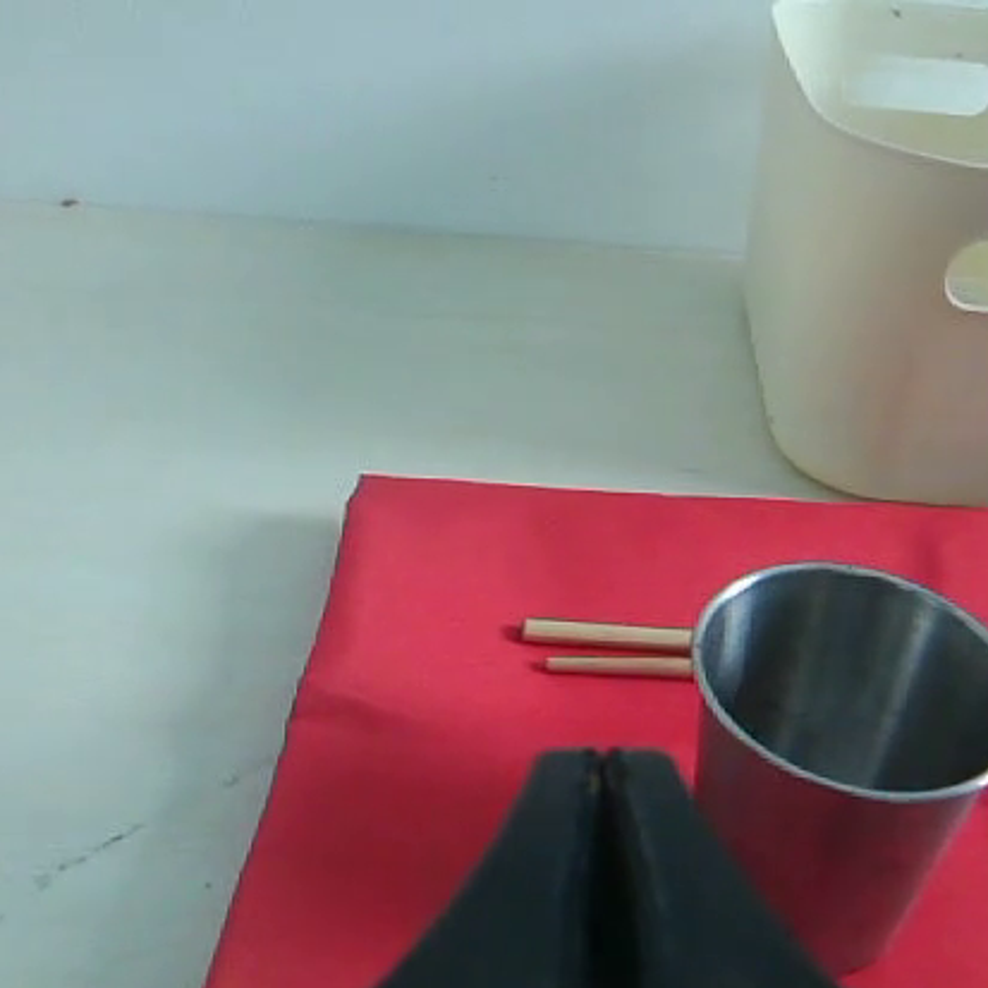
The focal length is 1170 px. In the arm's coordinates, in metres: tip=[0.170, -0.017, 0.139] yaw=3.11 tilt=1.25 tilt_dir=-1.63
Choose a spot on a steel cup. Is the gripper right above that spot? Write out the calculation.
Steel cup: at (860, 721)
Spot straight below the gripper: below the image
Error right in the image ≈ 0.078 m
Error up in the image ≈ 0.138 m
Image right, in the arm's axes = (cos(yaw), sin(yaw)) = (cos(3.11), sin(3.11)) = (-1.000, 0.032)
Image up, in the arm's axes = (-sin(yaw), cos(yaw)) = (-0.032, -1.000)
Move = error right × image right + error up × image up = 0.078 × (-1.000, 0.032) + 0.138 × (-0.032, -1.000) = (-0.082, -0.136) m
Target = tip + move = (0.170, -0.017) + (-0.082, -0.136) = (0.088, -0.153) m
Distance to move = √((-0.082)² + (-0.136)²) = 0.159 m
Lined up (within 0.02 m)? 0.159 ≥ 0.02, so no
